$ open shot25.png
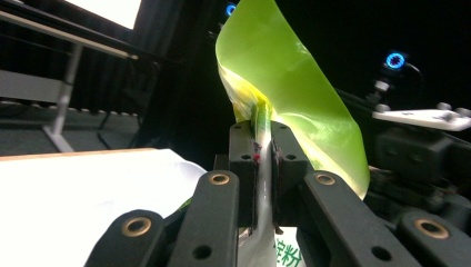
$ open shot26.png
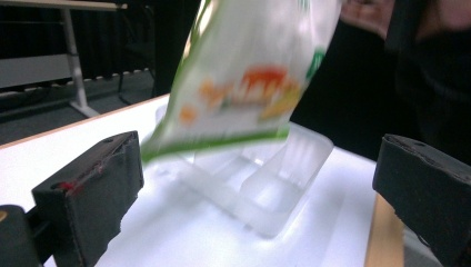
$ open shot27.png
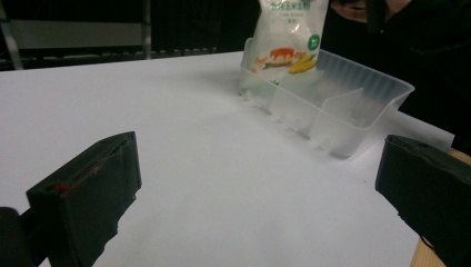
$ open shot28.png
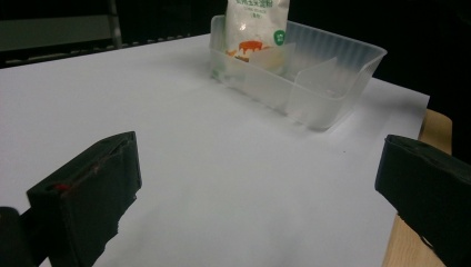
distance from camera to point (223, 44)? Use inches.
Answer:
About 15.5 in
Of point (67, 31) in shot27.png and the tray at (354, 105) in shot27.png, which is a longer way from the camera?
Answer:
Point (67, 31) in shot27.png
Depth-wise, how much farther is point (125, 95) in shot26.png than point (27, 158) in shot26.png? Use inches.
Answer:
About 63.2 in
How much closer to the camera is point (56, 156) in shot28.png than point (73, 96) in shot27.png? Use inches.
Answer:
3.8 in
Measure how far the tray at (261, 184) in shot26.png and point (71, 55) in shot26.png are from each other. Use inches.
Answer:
About 63.7 in
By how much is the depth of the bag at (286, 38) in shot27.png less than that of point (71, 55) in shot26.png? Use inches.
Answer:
42.8 in
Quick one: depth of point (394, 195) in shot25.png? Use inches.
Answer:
About 7.2 in
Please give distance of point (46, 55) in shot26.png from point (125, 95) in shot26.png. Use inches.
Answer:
About 23.5 in
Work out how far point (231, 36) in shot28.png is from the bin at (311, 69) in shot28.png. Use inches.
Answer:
About 5.5 in
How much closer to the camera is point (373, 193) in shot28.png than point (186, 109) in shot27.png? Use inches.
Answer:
4.3 in
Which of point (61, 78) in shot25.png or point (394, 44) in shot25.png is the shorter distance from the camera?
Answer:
Point (394, 44) in shot25.png
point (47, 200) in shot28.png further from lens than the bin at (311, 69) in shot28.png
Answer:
No
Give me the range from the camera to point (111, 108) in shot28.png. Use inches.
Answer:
About 11.7 in
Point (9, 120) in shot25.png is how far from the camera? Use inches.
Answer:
About 60.2 in
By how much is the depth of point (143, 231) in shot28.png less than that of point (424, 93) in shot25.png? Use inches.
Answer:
31.7 in
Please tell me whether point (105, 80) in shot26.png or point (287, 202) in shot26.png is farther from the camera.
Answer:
Point (105, 80) in shot26.png
